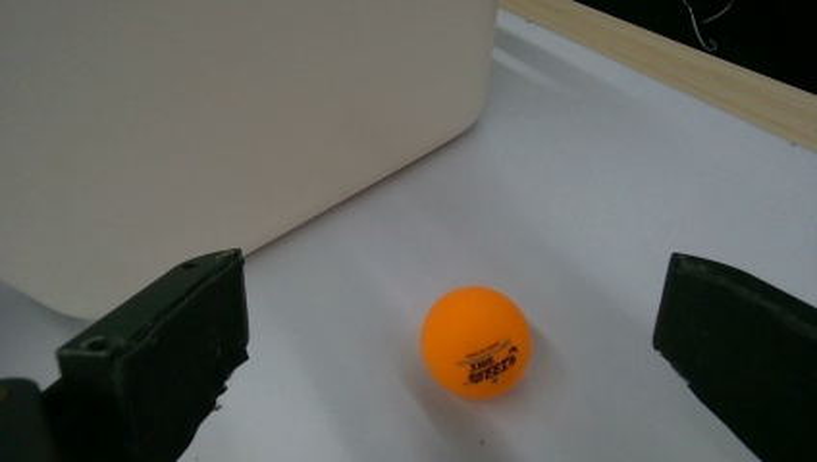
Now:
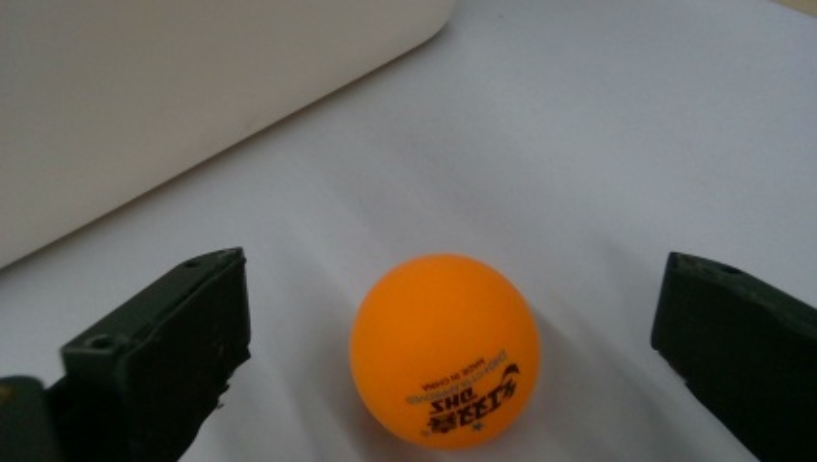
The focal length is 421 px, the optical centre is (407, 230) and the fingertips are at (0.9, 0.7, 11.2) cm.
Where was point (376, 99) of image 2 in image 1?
[424, 177]
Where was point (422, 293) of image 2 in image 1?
[464, 306]
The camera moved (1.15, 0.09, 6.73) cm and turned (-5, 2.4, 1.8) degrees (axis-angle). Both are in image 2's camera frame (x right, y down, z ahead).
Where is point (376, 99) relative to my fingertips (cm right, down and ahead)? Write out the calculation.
Same point in image 1: (424, 177)
Lens distortion: small
Without the rotation = (424, 177) rotated by (5, -2.4, -1.8) degrees = (404, 139)
Shift in y = 139 - 99 = 40 px
Pixels from centre = 139 - 230 = -91 px
Depth = (focal length · move down - pixels from centre · move ahead) / shift = (421 · 0.09 - (-91) · 6.73) / 40 = (37.89 - (-612.43)) / 40 = 650.32 / 40 = 16.3 cm
Right of the camera = (x - centre x) · depth / focal length = (376 - 407) · 16.3 / 421 = -1.2 cm
Down from the camera = (y - centre y) · depth / focal length = (99 - 230) · 16.3 / 421 = -5.1 cm
From the fingertips = (right, down, depth) - fingertips = (-1.2, -5.1, 16.3) - (0.9, 0.7, 11.2) = (-2.1, -5.8, 5.1) cm
Between the fingers? no
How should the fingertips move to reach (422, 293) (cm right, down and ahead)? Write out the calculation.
Same point in image 1: (464, 306)
Lens distortion: small
Without the rotation = (464, 306) rotated by (5, -2.4, -1.8) degrees = (447, 267)
Shift in y = 267 - 293 = -26 px
Pixels from centre = 267 - 230 = 37 px
Depth = (focal length · move down - pixels from centre · move ahead) / shift = (421 · 0.09 - 37 · 6.73) / (-26) = (37.89 - 249.01) / (-26) = -211.12 / (-26) = 8.1 cm
Right of the camera = (x - centre x) · depth / focal length = (422 - 407) · 8.1 / 421 = 0.3 cm
Down from the camera = (y - centre y) · depth / focal length = (293 - 230) · 8.1 / 421 = 1.2 cm
From the fingertips = (right, down, depth) - fingertips = (0.3, 1.2, 8.1) - (0.9, 0.7, 11.2) = (-0.6, 0.5, -3.1) cm
Between the fingers? maybe
